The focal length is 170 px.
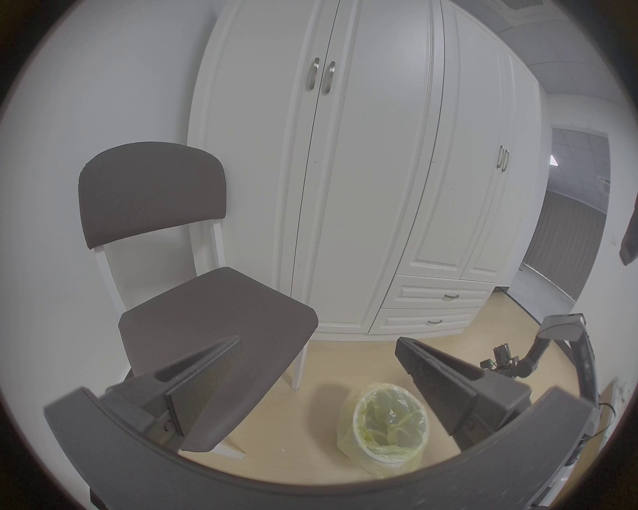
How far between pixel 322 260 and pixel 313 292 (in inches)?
5.83

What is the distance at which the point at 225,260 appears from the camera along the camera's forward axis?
584 millimetres

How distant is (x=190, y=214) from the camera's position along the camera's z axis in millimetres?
374

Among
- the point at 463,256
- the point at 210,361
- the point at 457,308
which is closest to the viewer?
the point at 210,361

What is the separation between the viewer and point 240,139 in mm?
415

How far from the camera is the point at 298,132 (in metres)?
0.42

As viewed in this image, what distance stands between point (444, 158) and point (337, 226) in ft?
1.49

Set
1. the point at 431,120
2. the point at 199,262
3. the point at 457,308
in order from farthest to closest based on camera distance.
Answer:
the point at 457,308 > the point at 199,262 > the point at 431,120

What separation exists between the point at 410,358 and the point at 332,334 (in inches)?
32.15

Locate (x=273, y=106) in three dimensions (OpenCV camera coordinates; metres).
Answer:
(-0.127, -0.422, 0.381)

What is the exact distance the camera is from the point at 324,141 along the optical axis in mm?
437

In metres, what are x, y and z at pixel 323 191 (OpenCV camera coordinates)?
(0.015, -0.197, 0.502)

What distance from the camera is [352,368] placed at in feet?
2.31

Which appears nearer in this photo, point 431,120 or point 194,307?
point 194,307

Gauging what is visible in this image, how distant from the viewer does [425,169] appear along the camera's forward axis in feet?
1.57

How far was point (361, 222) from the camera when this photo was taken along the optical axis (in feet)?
1.82

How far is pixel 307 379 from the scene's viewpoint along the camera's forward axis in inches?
24.81

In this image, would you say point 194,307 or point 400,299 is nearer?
point 194,307

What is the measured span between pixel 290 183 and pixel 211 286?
0.37 metres

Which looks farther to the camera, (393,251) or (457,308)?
(457,308)

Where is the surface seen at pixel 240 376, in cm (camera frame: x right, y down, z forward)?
(-13.2, 20.5, 23.8)

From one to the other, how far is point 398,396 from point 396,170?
0.70 meters
